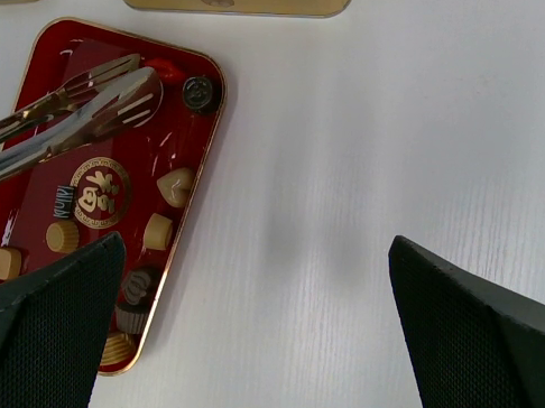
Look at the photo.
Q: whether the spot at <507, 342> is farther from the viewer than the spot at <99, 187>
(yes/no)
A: no
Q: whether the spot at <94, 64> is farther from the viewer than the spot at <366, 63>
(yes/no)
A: yes
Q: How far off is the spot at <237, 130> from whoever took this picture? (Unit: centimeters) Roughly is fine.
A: ~32 cm
